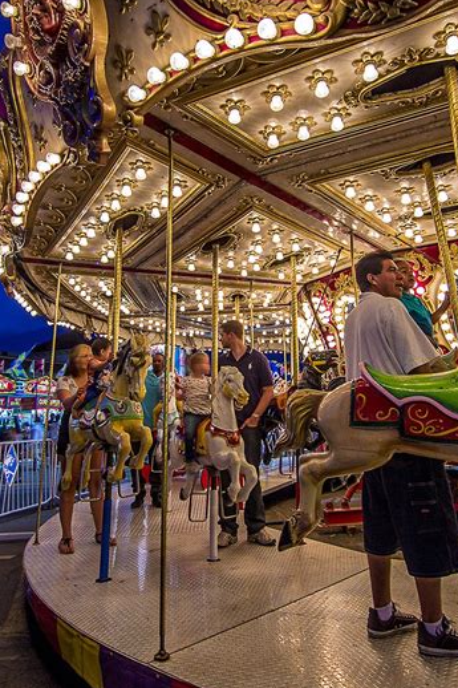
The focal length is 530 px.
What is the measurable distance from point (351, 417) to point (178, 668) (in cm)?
119

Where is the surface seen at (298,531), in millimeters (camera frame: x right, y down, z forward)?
(296, 792, 2323)

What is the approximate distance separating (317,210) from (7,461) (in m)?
6.59

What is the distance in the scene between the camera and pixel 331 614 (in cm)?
275

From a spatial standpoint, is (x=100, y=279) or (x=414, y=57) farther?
(x=100, y=279)

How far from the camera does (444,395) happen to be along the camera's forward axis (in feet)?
6.65

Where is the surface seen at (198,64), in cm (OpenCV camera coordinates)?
(-19, -177, 319)

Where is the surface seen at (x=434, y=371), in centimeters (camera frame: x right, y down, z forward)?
(93, 12, 239)

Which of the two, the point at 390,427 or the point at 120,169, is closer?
the point at 390,427

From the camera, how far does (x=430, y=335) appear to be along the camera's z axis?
120 inches

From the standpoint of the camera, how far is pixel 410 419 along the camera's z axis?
206cm

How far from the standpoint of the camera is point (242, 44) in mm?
2992

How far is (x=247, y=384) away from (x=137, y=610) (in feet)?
6.31

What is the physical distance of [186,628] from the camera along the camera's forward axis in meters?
2.62

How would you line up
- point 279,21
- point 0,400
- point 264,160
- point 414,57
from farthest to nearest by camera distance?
point 0,400 → point 264,160 → point 414,57 → point 279,21

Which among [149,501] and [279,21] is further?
[149,501]

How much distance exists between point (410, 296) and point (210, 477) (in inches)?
76.1

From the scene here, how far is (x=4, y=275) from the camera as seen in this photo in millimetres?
8889

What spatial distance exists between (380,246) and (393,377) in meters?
6.51

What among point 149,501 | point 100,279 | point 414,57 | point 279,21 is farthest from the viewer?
point 100,279

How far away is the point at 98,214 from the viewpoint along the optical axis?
6476mm

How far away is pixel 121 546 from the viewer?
4.25 metres

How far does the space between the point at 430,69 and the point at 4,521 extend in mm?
7236
